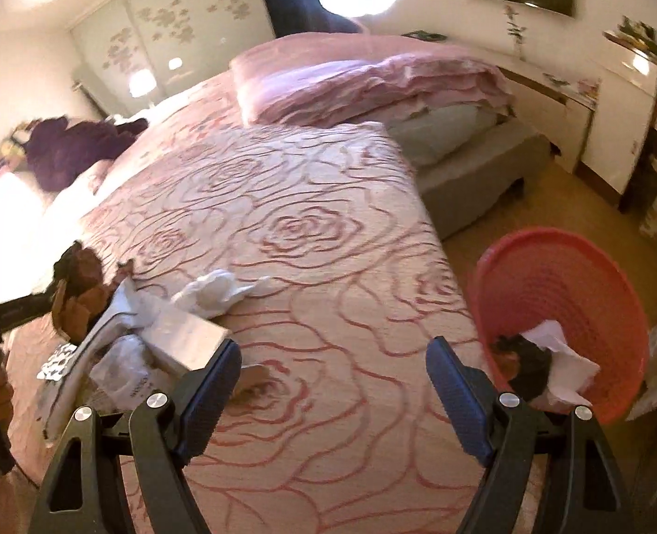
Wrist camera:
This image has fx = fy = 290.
Is the white box at <183, 336> less than 10 cm out from the lens? (Y/N) N
Give the depth of the red basket at <565, 289> relative to the camera. In cm, please. 24.5
What's the distance to the crumpled tissue at <215, 289> from the camera position in cm? 18.2
Need depth of pixel <298, 460> from the camera. In cm, please. 12.8
Which is closer: pixel <156, 172>, pixel <104, 269>? pixel <104, 269>
Depth to pixel <168, 258>, please. In cm, please. 24.8
What distance separates pixel <140, 66> from the camera in cm? 220.4
What's the camera's distance to pixel <557, 299> in cm? 25.9
